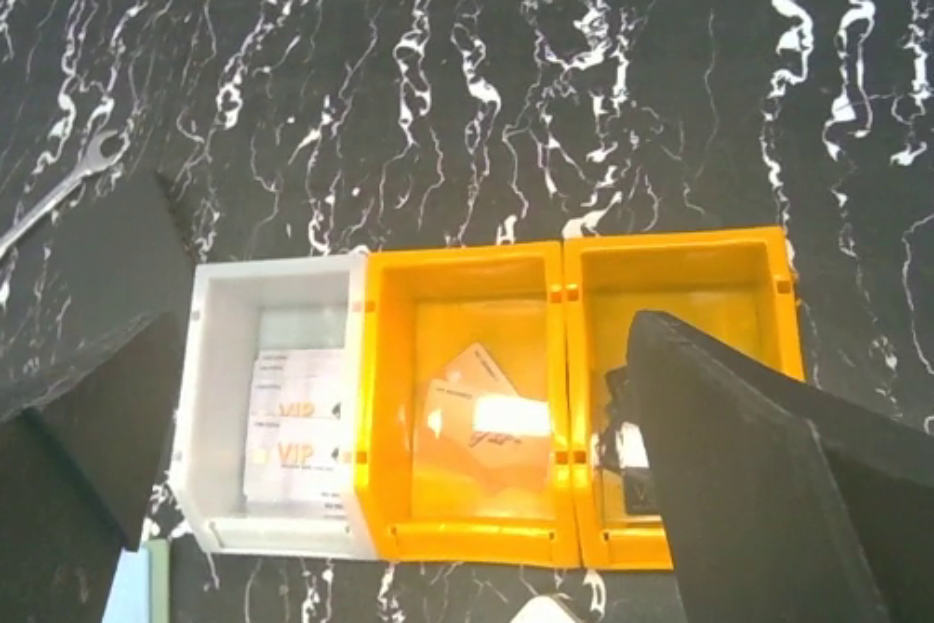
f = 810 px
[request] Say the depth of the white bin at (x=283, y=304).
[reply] I'd estimate 59.4 cm.
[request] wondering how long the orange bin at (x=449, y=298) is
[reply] My estimate is 18.0 cm.
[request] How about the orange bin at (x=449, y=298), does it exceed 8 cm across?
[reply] Yes.
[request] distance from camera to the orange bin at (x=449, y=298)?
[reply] 54.7 cm.
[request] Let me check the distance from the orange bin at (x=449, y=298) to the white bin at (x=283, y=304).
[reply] Roughly 12.9 cm.
